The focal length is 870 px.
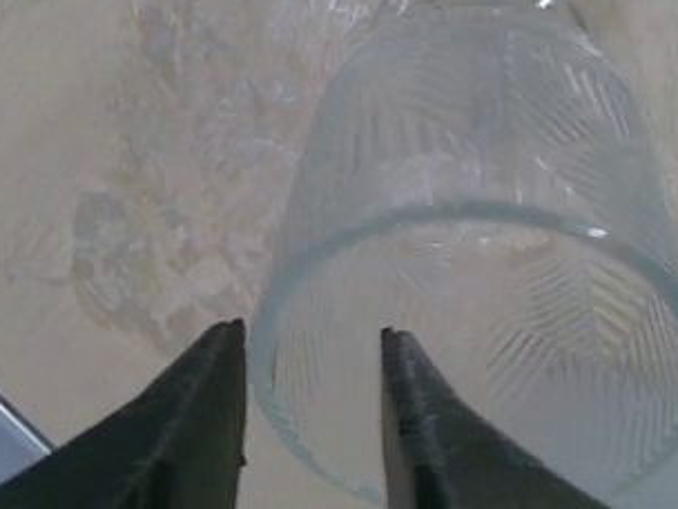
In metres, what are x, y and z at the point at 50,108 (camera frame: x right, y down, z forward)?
(-0.091, -0.046, 0.273)

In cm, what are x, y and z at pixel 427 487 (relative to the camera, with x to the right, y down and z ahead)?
(0.8, 2.1, 8.1)

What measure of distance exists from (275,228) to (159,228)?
0.136 feet

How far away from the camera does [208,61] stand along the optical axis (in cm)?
24.7

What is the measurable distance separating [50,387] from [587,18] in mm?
245

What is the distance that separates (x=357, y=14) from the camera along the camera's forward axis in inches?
8.89

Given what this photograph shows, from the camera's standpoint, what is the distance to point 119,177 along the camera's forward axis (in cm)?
27.9

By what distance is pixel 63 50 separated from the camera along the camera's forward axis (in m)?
0.260

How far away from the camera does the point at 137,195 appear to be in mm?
280

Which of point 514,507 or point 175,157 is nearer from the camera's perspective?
point 514,507

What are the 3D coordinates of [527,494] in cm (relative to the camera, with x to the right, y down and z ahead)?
(1.7, 2.1, 7.8)

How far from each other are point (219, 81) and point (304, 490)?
0.526 ft

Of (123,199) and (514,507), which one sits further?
(123,199)

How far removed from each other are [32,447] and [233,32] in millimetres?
237

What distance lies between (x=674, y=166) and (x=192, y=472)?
0.169m

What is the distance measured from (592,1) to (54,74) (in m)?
0.161

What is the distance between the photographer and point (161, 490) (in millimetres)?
82

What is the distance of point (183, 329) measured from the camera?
0.305 m

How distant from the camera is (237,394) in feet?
0.432

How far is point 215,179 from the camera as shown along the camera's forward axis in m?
0.268
